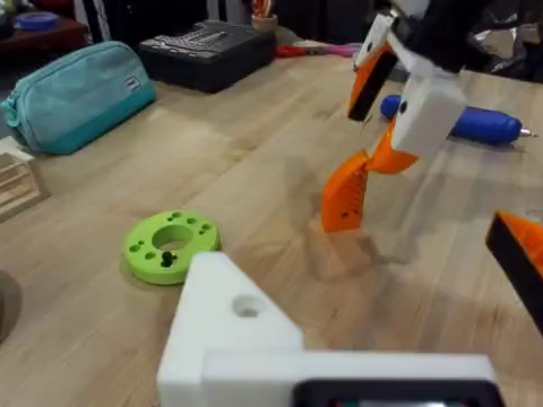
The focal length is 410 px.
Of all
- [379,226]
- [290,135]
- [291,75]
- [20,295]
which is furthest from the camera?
[291,75]

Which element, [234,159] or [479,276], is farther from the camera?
[234,159]

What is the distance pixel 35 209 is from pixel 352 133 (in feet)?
1.380

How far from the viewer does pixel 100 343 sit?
33.4 cm

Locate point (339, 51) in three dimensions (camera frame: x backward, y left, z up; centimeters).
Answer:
(-91.0, -15.3, 33.8)

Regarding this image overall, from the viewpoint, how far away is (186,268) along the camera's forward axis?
0.371 meters

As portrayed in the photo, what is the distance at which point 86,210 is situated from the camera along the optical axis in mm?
469

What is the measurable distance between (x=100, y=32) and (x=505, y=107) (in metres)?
2.462

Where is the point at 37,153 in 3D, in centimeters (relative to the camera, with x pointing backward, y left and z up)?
(-56.8, 30.6, 6.6)

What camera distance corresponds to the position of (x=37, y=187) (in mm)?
477

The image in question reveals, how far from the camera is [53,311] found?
0.360 m

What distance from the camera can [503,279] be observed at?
0.378 m

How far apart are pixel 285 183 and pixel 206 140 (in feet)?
0.506

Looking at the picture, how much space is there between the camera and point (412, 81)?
30.2cm

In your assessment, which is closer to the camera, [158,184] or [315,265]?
[315,265]

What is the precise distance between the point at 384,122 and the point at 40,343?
532 millimetres

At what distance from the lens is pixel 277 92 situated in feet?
2.422

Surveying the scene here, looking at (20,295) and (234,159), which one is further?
(234,159)

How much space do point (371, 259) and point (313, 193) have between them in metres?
0.122

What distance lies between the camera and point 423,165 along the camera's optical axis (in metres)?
0.543

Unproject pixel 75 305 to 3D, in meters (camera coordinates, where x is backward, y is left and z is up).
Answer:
(-0.364, 0.166, -0.087)

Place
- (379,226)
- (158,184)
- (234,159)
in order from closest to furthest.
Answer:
(379,226) < (158,184) < (234,159)

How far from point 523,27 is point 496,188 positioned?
1.392 meters
